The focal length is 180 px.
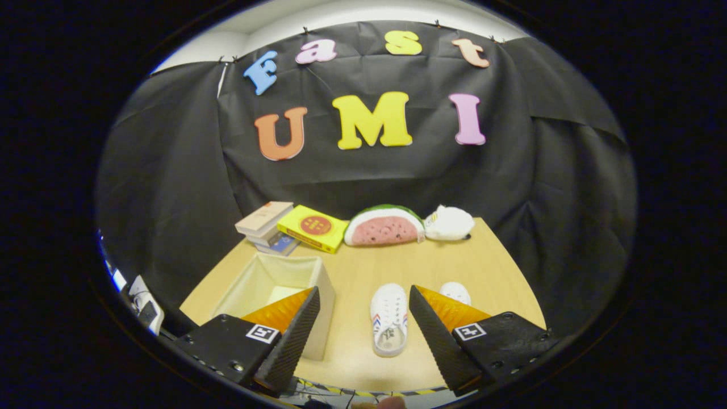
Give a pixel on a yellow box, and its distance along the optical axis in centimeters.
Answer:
[312,229], 67.4 centimeters

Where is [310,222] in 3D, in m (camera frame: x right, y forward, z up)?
(-0.232, 0.705, -0.064)

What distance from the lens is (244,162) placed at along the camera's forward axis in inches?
35.07

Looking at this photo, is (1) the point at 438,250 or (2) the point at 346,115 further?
(2) the point at 346,115

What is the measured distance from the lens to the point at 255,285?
1.212ft

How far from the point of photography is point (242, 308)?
0.284 metres

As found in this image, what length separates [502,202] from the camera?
0.798 m

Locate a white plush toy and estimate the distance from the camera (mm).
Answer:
[448, 222], 603 mm

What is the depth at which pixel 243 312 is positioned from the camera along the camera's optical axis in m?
0.281

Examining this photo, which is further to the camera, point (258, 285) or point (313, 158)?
point (313, 158)

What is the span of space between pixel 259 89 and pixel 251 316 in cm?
128.3

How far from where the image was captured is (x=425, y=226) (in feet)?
2.207

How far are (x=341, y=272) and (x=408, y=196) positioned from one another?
53.2 cm

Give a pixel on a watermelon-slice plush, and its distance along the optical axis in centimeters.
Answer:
(385, 226), 63.2 centimeters

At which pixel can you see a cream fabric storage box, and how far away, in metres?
[267,281], 0.420 metres

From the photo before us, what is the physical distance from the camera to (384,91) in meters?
0.695

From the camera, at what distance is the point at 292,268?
40.0 cm

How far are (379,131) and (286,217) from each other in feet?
1.971

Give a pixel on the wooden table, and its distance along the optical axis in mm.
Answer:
(488, 267), 447 mm

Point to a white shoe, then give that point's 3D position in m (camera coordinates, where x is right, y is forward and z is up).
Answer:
(389, 318), at (0.039, 0.281, -0.237)

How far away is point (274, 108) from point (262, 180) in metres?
0.492

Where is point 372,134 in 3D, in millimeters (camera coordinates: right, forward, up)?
(19, 791, 395)

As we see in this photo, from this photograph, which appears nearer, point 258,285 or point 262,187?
point 258,285
